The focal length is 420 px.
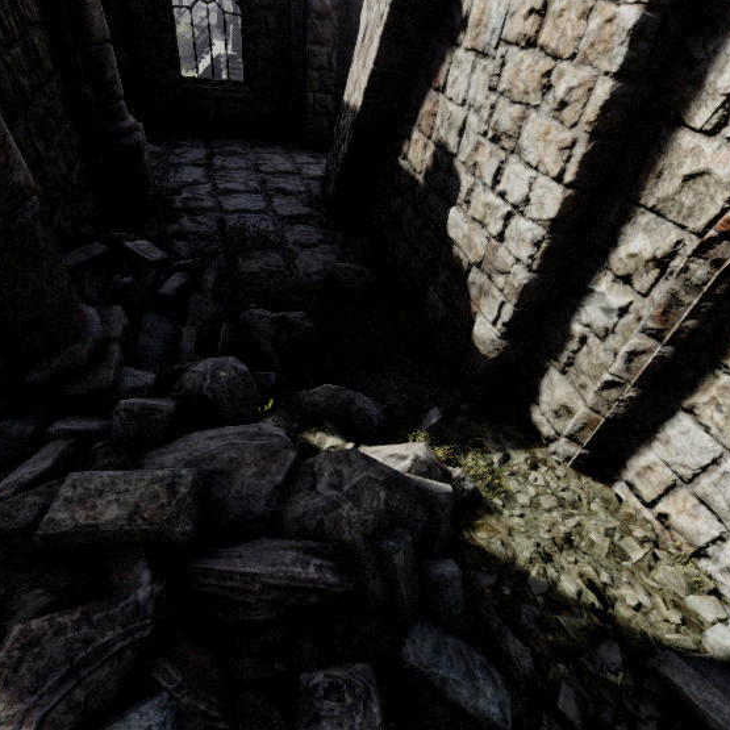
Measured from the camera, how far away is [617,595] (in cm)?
281

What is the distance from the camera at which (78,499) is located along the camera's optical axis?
2005 mm

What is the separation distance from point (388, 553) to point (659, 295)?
2315 mm

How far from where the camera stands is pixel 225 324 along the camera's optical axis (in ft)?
16.1

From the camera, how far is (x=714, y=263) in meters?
2.42

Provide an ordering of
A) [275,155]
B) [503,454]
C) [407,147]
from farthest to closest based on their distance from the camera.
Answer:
1. [275,155]
2. [407,147]
3. [503,454]

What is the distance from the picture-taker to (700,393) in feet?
9.28

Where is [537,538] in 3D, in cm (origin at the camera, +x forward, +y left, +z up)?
(309, -125, -125)

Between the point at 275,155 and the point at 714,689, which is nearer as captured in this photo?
the point at 714,689

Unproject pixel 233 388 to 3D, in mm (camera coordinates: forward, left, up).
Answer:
(3162, 988, -173)

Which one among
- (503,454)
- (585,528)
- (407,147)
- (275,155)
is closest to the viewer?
(585,528)

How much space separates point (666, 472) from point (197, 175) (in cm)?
945

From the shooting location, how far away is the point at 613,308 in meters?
3.05

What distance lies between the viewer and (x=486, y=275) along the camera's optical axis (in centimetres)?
386

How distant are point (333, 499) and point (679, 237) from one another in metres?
2.60

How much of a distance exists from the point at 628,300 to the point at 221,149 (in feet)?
33.5

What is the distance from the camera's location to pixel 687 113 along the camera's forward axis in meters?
2.40

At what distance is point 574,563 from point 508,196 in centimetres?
281

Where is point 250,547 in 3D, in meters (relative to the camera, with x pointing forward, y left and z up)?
(2.11, 0.57, -0.90)

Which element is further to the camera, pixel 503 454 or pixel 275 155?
pixel 275 155

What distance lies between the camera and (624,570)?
2972mm

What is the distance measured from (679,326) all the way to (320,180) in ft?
27.4

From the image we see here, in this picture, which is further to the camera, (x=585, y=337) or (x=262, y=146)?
(x=262, y=146)
